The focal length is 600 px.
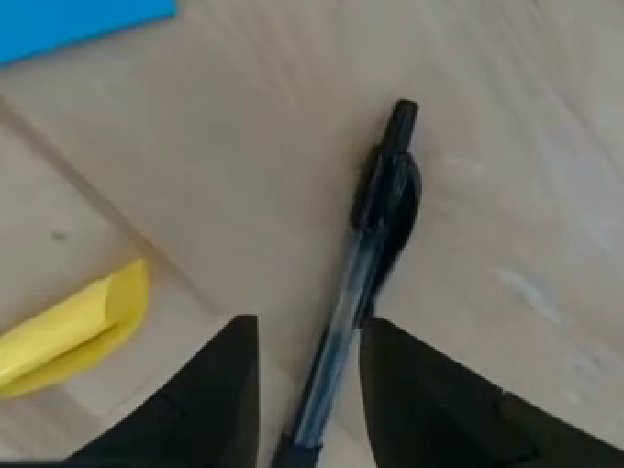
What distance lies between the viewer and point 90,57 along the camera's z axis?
12.6cm

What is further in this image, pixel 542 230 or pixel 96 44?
pixel 542 230

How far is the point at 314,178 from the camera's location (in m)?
0.141

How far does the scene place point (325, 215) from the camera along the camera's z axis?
0.144 m

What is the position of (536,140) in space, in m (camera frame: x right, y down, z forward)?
(0.051, -0.022, 0.143)

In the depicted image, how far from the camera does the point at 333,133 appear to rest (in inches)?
5.41

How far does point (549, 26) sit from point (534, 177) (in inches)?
1.33

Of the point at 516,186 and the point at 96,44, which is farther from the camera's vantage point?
the point at 516,186

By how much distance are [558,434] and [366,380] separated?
40 mm

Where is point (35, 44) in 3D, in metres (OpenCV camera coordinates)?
(-0.059, -0.040, 0.120)

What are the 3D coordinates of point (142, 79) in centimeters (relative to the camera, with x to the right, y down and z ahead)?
(-3.8, -3.4, 12.9)

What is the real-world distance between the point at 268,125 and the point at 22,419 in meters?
0.104

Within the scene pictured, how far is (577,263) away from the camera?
0.154 meters

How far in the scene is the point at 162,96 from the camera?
13.1 centimetres

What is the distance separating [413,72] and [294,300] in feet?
0.201

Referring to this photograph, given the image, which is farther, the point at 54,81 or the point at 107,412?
the point at 107,412

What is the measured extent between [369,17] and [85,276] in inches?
3.57

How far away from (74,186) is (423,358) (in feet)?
0.301

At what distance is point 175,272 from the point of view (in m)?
0.145

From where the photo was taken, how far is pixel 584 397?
0.168 m

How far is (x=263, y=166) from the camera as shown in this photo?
13.8 centimetres
